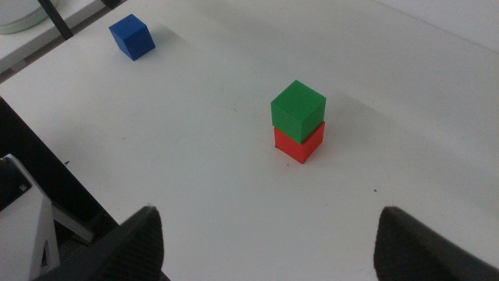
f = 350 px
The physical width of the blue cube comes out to 0.059 metres.
